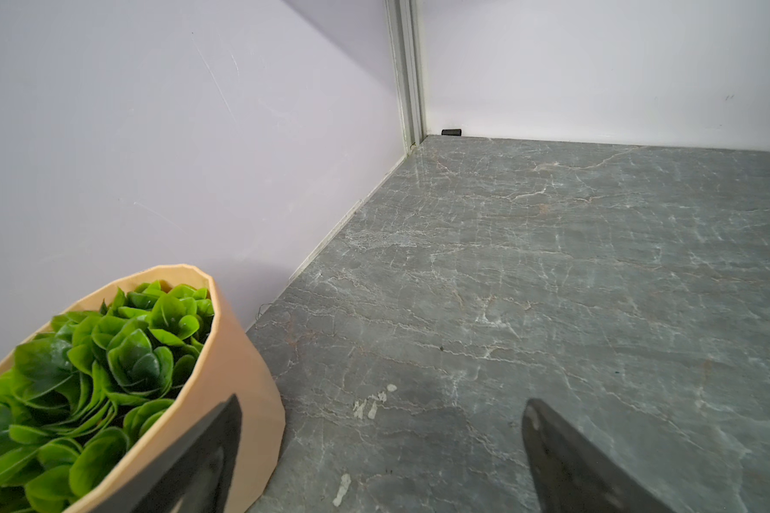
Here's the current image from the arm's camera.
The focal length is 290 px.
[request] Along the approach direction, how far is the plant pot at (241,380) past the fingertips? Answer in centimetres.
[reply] 5.7 centimetres
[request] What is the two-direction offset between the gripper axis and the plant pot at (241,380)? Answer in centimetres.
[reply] 7.3 centimetres left; 4.6 centimetres down
